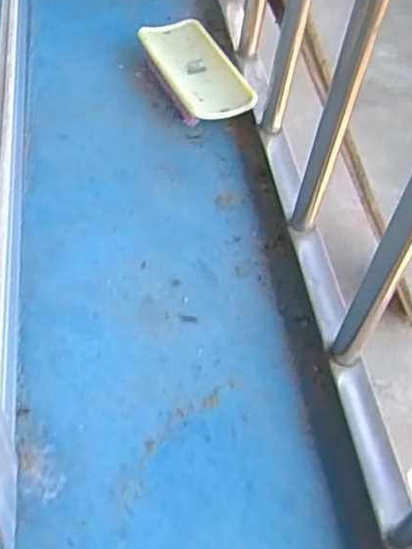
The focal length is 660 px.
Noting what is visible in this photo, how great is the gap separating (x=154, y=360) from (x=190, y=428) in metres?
0.049

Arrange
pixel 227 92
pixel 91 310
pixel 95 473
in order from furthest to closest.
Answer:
pixel 227 92, pixel 91 310, pixel 95 473

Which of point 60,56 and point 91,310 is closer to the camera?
point 91,310

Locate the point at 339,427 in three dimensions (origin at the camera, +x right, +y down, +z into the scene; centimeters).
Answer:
(7.8, 9.0, 42.8)

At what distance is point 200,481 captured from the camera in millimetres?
398

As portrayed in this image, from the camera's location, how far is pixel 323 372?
44.8 cm

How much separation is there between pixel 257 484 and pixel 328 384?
0.267ft

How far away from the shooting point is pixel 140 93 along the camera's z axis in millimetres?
602

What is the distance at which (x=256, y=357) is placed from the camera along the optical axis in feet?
1.486

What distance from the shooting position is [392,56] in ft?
7.539

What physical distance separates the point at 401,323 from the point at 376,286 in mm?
1309

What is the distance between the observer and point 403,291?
1583 millimetres

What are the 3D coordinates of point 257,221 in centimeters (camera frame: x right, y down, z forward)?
(3.8, -4.3, 52.2)

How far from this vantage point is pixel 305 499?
15.78 inches

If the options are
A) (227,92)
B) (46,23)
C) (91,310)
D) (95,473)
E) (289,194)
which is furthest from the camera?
(46,23)

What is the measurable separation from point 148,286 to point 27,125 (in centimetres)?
18.7

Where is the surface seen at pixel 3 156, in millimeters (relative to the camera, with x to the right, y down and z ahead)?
(-131, -76, 409)

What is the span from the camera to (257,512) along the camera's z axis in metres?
0.392

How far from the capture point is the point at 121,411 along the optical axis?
1.352 feet

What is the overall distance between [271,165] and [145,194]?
10.5 cm

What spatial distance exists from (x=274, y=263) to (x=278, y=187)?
6.0 cm

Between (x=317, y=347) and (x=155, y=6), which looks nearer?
(x=317, y=347)

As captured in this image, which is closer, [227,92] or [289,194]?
[289,194]
